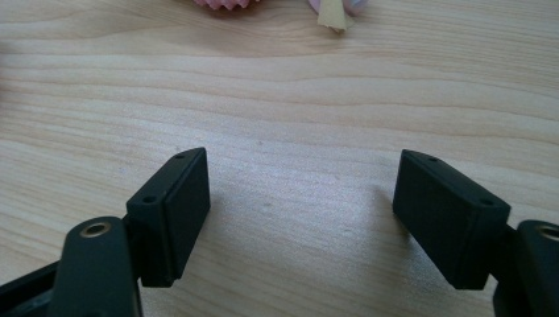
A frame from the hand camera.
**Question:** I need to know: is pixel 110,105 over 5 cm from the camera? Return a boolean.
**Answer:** true

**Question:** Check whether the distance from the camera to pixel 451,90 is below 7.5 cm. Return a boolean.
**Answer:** false

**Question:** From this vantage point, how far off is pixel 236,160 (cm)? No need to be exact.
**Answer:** 11 cm

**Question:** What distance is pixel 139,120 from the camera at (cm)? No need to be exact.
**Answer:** 12 cm

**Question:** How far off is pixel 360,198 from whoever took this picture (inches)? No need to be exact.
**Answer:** 4 in

